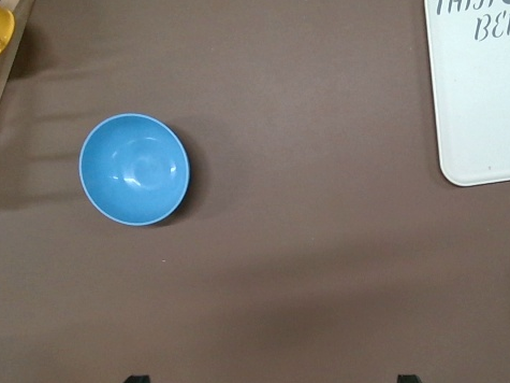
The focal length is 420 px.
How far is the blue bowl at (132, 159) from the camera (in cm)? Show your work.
Actual span ~ 14.1 cm
Edges: (134, 113), (134, 225)
Span in the image = 225 - 113 = 112 px
Distance from the camera = focal length * actual span / span in the image = 420 * 14.1 / 112 = 52.9 cm
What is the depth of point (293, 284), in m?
0.570
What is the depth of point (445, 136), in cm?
53.5
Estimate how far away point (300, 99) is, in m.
0.535
